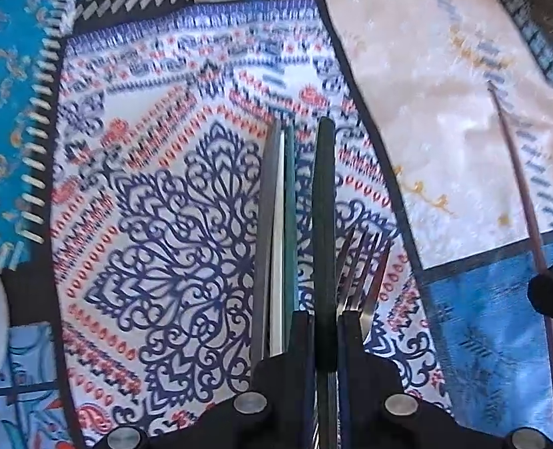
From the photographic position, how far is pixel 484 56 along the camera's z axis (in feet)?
0.79

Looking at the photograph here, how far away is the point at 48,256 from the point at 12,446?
0.313 feet

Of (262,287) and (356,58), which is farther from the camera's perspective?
(356,58)

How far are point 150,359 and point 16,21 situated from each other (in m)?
0.25

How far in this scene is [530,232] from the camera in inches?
7.83

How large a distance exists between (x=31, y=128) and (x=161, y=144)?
0.08 metres

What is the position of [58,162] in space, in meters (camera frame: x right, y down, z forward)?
(-0.115, -0.032, 0.192)

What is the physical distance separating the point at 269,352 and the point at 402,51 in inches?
7.63

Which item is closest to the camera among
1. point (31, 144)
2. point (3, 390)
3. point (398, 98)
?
point (3, 390)

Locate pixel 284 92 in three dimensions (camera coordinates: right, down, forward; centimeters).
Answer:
(0.3, -7.2, 21.6)

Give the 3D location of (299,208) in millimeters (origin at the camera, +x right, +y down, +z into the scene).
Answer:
(11, -8, 192)

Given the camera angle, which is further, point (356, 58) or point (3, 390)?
point (356, 58)

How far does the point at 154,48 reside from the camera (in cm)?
21.9

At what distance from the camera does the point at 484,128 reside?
0.22 metres

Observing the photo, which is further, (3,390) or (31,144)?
(31,144)

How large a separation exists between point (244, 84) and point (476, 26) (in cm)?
18.7

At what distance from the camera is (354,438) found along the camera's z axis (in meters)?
0.07

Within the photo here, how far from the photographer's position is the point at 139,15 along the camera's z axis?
0.23 m

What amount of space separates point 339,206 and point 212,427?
5.32 inches

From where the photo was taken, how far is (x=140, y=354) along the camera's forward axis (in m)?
0.17

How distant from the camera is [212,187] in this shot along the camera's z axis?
19.4 cm

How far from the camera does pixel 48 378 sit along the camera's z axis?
156mm

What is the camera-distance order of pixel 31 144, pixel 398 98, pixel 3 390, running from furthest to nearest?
pixel 398 98
pixel 31 144
pixel 3 390
